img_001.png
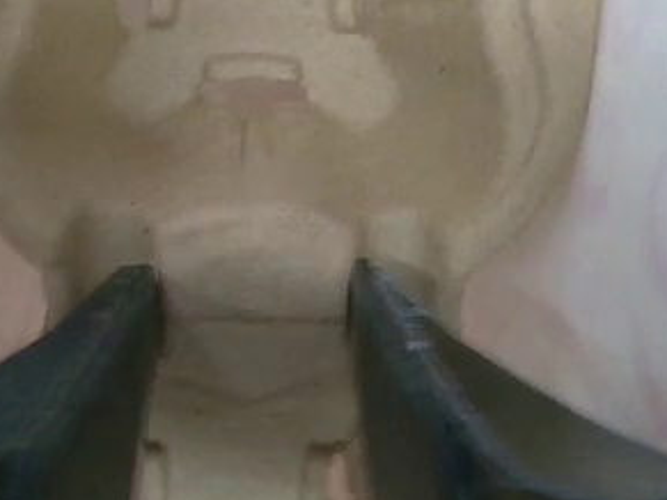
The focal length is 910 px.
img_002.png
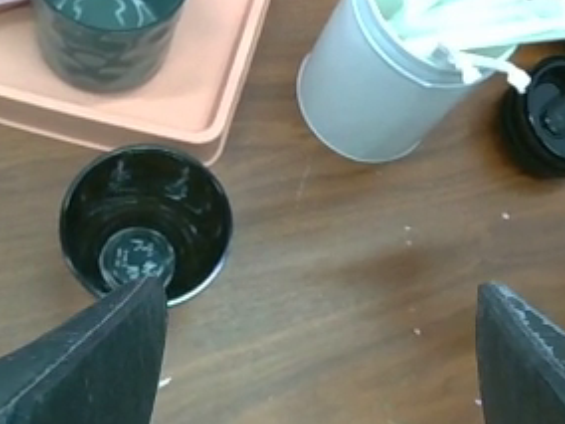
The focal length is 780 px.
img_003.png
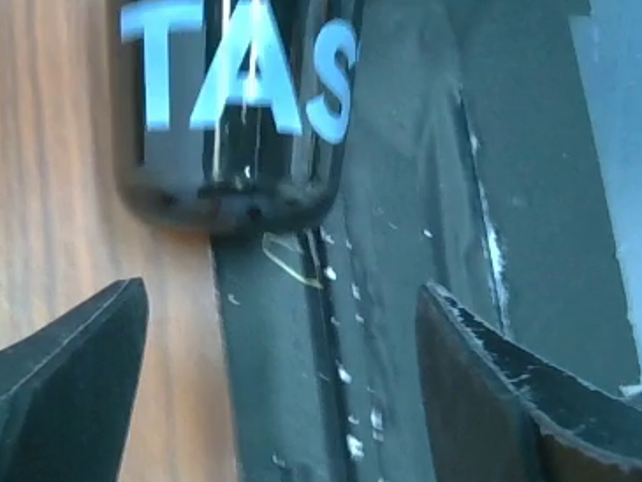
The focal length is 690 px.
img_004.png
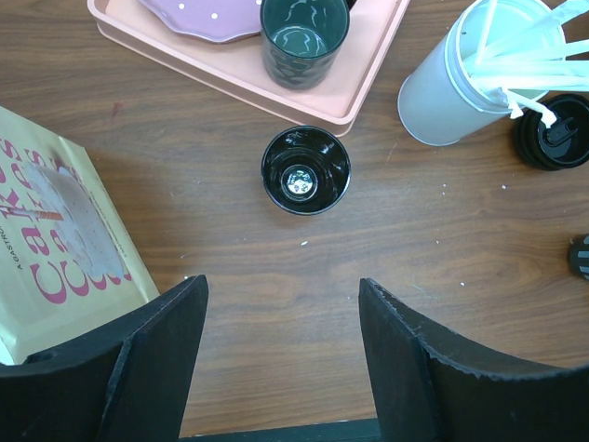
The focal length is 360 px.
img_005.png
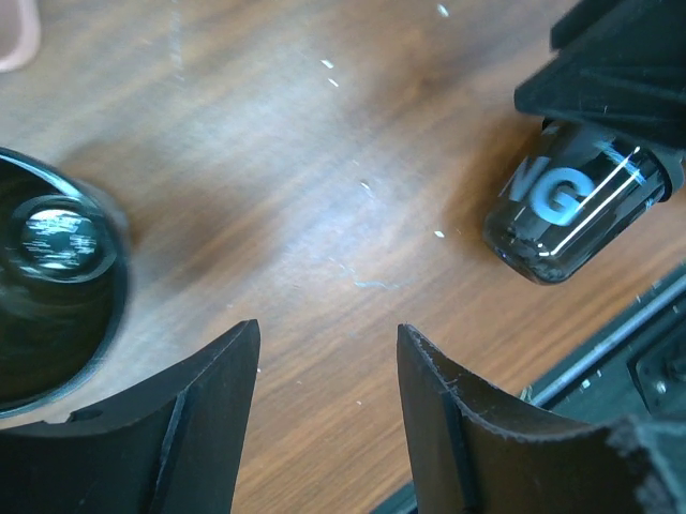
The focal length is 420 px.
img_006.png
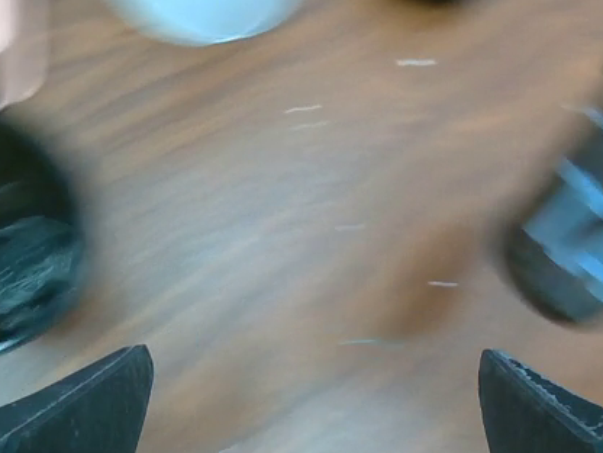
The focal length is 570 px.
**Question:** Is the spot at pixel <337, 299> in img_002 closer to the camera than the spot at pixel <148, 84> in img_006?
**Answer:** no

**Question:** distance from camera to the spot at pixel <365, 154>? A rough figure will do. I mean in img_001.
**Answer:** 6 inches

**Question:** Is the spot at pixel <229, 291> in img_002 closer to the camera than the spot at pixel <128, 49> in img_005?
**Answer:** no

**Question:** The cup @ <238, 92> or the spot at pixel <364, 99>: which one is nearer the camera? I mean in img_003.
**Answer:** the cup @ <238, 92>

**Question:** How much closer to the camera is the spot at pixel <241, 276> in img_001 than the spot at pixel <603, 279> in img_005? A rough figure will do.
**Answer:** 8 inches

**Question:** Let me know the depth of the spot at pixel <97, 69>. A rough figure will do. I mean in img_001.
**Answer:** 5 inches

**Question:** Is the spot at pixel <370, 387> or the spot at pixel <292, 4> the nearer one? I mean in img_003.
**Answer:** the spot at pixel <292, 4>

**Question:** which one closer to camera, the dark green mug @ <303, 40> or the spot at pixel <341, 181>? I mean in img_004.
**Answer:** the spot at pixel <341, 181>

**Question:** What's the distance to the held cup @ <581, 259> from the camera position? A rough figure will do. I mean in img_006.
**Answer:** 9 inches

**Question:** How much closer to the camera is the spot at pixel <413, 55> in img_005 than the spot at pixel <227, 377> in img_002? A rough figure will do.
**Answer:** 10 inches

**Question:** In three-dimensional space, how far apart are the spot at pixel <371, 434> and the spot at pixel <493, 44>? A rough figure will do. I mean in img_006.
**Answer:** 10 inches

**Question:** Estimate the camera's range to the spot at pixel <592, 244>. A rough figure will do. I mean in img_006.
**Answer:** 8 inches

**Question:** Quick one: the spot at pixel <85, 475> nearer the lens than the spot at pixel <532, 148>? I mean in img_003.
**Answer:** yes

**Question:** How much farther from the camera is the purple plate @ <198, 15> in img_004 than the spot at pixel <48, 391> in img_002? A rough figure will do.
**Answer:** 13 inches

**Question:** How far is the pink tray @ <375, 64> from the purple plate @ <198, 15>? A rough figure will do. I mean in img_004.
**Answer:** 9 inches

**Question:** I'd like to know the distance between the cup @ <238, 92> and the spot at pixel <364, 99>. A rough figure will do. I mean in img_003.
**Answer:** 3 inches

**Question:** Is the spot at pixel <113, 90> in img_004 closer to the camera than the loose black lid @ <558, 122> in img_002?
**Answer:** yes

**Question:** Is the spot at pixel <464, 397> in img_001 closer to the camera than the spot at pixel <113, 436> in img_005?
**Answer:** no

